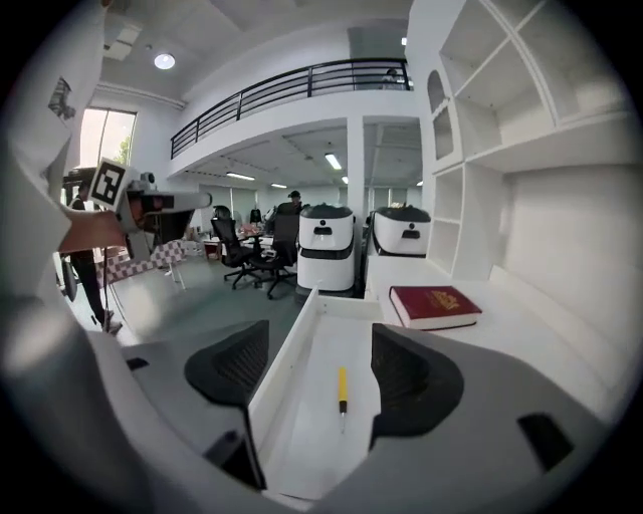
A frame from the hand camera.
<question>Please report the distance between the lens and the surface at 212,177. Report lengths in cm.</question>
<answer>454.0 cm</answer>
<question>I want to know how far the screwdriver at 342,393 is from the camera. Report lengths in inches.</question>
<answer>10.4 in</answer>
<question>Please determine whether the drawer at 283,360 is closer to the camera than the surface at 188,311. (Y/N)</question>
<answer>Y</answer>
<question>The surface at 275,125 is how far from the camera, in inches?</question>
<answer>74.7 in</answer>
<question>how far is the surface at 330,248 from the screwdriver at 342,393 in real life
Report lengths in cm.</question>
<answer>116.7 cm</answer>
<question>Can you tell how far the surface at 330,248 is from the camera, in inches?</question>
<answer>54.2 in</answer>
